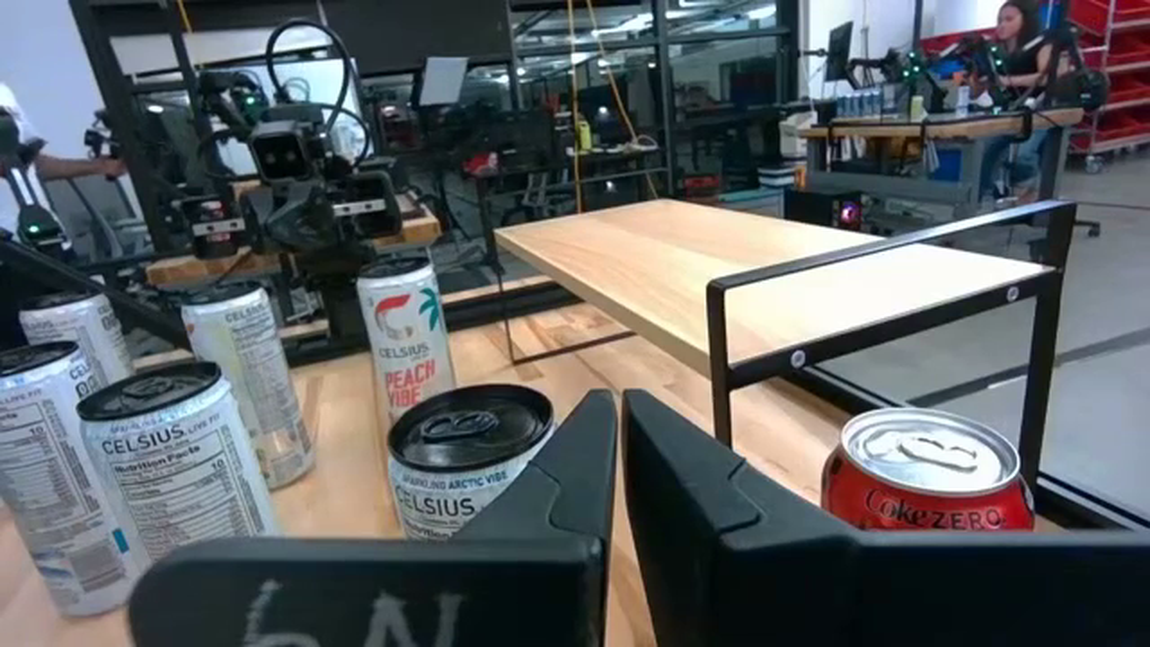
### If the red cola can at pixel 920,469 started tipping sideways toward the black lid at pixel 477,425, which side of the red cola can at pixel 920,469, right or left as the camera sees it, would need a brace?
Left

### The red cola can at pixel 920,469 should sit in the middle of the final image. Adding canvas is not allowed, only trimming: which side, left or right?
Left

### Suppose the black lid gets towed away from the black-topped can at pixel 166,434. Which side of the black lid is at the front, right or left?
Right

